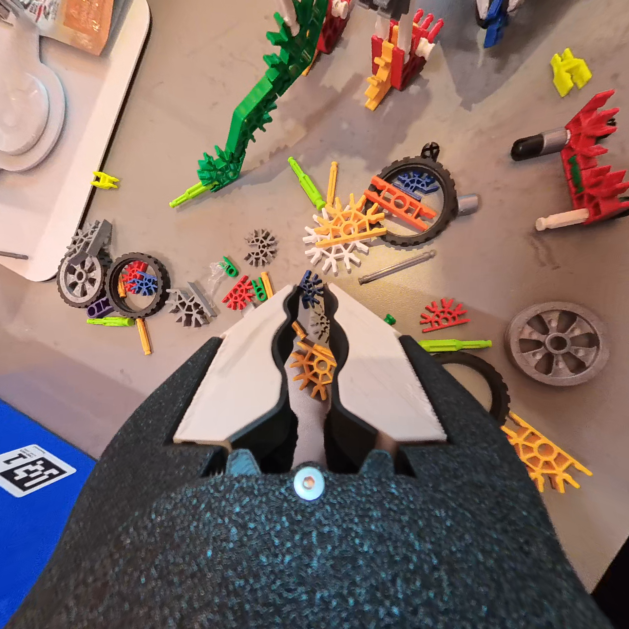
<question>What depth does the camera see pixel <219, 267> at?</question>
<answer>16.4cm</answer>
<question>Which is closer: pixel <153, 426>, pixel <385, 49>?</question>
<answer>Pixel <153, 426></answer>
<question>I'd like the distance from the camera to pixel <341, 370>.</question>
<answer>8.1cm</answer>
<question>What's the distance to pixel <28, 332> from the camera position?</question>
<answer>20.7cm</answer>
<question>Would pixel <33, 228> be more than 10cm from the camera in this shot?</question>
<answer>Yes</answer>
